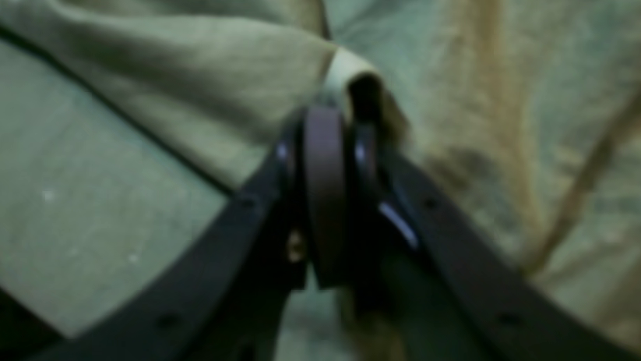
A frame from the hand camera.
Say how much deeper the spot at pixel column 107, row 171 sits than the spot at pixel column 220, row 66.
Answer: 34 millimeters
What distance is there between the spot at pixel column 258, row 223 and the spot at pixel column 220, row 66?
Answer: 67 millimeters
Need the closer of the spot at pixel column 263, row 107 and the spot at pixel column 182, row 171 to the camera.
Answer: The spot at pixel column 263, row 107
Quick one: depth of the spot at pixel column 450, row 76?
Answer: 114 millimeters
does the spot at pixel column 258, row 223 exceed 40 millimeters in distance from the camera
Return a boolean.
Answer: True
